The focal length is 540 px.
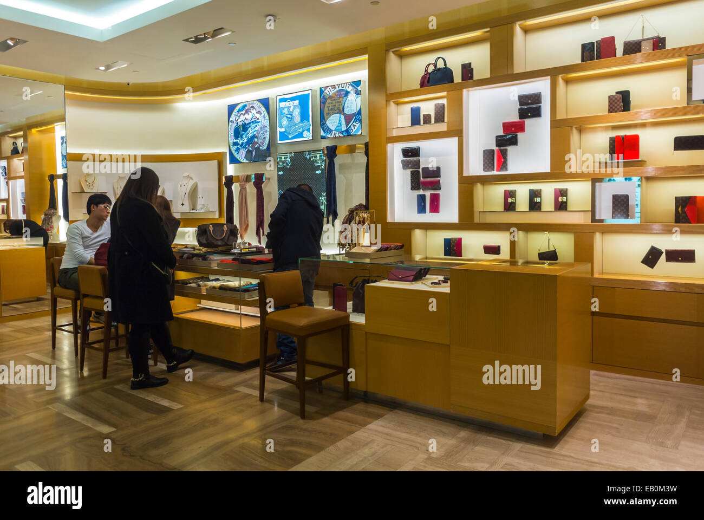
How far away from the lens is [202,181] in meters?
7.86

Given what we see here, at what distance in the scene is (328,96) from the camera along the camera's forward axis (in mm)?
6418

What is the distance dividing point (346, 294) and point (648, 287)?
2.38 metres

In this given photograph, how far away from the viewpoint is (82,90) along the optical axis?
25.6 ft

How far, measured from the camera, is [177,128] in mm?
8156

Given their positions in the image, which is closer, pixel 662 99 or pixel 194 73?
pixel 662 99

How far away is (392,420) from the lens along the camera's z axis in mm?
3355

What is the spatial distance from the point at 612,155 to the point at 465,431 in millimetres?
2771

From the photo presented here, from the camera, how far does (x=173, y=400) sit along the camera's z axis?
3824 millimetres

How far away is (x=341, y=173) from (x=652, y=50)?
134 inches

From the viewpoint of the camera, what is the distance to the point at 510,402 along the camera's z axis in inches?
119

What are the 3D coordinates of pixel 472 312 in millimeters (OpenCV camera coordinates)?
(707, 310, 3145)

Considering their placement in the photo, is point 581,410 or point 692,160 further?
point 692,160

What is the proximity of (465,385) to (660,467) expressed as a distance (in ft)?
3.45

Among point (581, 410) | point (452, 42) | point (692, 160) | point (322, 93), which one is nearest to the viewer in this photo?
point (581, 410)

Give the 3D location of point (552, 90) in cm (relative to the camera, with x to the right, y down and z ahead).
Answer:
(172, -145, 461)

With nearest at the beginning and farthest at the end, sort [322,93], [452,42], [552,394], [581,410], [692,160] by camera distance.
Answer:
[552,394] < [581,410] < [692,160] < [452,42] < [322,93]

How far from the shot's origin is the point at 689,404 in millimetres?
3615

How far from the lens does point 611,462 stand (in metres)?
2.77

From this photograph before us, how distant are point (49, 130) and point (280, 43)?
404 cm

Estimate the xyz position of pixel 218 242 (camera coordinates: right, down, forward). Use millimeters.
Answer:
(-1291, -170, 5184)

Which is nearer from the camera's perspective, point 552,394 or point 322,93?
point 552,394

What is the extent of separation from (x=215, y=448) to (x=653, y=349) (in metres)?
3.34
